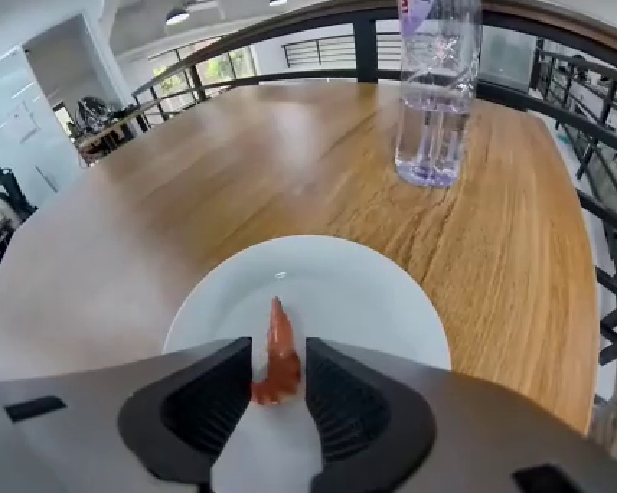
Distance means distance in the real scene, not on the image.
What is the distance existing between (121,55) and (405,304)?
6.050m

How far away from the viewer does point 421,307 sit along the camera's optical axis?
0.340 ft

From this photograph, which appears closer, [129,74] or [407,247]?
[407,247]

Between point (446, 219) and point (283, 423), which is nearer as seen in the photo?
point (283, 423)

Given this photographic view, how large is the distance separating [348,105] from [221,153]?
0.791ft

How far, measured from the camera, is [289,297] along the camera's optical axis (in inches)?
5.04

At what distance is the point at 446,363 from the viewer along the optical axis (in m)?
0.092

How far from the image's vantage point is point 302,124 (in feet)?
1.035

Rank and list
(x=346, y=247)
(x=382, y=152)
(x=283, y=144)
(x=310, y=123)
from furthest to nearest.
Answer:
(x=310, y=123), (x=283, y=144), (x=382, y=152), (x=346, y=247)

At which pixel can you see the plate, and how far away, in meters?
(371, 291), 0.116 meters

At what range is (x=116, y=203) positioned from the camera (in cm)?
25.1

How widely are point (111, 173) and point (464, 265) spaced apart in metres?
0.595

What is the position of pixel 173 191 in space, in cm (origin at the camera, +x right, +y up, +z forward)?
(-17.1, 7.1, 24.1)

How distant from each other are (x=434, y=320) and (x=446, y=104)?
0.476 feet

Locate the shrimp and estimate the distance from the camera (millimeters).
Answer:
(277,371), 104 millimeters

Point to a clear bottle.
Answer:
[436, 46]

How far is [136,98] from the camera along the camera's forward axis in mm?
2027

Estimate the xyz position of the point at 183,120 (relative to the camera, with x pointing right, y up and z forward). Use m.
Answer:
(-0.353, 0.367, 0.508)

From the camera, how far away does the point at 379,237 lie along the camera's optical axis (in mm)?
153

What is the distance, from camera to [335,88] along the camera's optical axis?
44.9 centimetres
